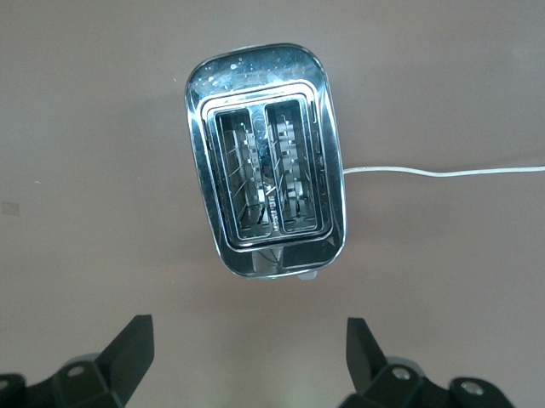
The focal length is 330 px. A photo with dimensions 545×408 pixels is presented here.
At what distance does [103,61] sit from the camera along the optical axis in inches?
19.76

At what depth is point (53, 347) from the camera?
0.63 metres

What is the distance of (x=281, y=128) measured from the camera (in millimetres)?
348

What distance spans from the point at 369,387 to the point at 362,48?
49.1 cm

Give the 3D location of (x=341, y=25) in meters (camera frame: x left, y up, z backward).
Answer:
(-0.097, 0.265, -0.480)

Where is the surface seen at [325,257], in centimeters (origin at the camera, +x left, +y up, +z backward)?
(-5.7, -5.8, -37.1)

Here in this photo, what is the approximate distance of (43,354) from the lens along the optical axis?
631 millimetres

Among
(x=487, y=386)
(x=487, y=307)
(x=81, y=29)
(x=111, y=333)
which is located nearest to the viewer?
(x=487, y=386)

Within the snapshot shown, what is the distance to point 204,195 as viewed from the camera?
0.36 meters

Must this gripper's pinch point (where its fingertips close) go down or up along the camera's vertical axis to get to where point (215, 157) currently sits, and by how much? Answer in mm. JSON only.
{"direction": "up", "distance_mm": 111}

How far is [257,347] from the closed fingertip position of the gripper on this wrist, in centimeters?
49.6

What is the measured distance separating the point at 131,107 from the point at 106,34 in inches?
4.34

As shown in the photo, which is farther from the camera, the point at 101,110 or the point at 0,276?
the point at 0,276

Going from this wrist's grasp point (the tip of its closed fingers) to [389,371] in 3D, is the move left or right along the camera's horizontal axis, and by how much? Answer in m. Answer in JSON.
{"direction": "right", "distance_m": 0.048}

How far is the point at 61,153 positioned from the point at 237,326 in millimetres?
424

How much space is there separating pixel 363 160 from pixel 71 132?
0.47 m

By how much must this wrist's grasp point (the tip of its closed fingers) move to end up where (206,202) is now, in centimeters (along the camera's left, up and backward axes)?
(6.4, 6.3, -20.0)

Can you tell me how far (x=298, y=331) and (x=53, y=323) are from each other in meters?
0.46

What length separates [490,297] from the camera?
1.881 ft

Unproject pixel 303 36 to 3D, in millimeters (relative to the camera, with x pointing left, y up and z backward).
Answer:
(-43, 251, -485)

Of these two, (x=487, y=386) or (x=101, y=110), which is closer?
(x=487, y=386)

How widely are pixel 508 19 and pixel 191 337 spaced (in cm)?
72.8

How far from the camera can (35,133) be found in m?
0.53

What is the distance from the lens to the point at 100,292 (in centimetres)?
59.6

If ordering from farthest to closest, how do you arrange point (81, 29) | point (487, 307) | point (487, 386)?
point (487, 307) > point (81, 29) > point (487, 386)

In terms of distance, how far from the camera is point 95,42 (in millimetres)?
496
